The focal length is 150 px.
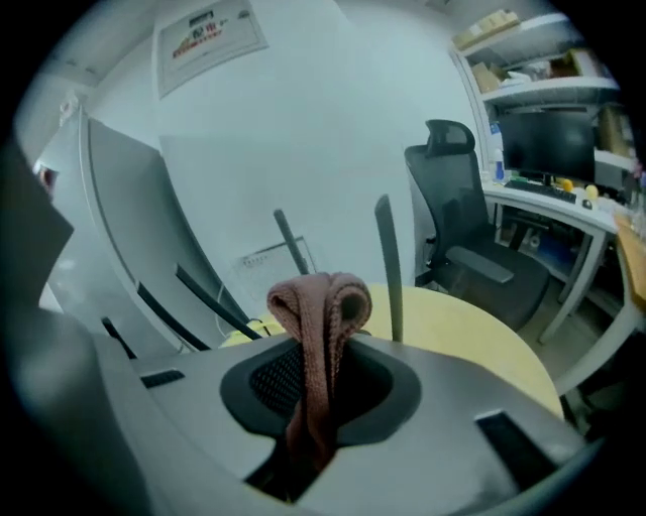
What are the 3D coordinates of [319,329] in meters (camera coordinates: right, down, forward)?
(-0.002, 0.042, 0.081)

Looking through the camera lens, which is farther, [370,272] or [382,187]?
[370,272]

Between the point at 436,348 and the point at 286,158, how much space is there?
2.013ft

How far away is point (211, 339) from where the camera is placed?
496 millimetres

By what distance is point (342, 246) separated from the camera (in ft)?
2.011

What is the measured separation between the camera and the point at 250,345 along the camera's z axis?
74mm

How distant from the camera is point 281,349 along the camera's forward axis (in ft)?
0.237

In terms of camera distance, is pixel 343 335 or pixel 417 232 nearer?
pixel 343 335

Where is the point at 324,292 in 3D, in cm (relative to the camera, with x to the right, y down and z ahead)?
(0.1, 2.3, 8.9)

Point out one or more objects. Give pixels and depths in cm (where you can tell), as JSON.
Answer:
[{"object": "cloth", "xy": [320, 319], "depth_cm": 8.2}, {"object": "table", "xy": [474, 333]}]

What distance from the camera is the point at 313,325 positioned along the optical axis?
0.265 feet

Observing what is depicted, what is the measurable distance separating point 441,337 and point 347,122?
0.656m

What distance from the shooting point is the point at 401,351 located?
0.067 meters

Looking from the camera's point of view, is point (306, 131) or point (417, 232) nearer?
point (306, 131)

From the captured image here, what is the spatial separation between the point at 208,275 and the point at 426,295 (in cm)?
94.8

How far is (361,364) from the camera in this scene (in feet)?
0.234

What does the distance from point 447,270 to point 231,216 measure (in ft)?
2.956

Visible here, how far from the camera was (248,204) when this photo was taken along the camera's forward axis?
48.8 cm
